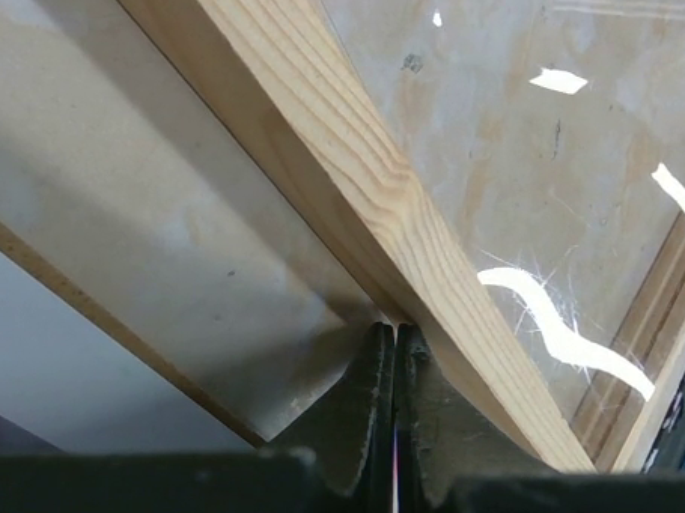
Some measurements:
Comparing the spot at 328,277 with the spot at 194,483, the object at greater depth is the spot at 328,277.
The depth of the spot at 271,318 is 5.1 in.
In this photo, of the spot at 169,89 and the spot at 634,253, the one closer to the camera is the spot at 169,89.
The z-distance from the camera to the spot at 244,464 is 1.4 in.
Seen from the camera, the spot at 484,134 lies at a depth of 6.4 in.
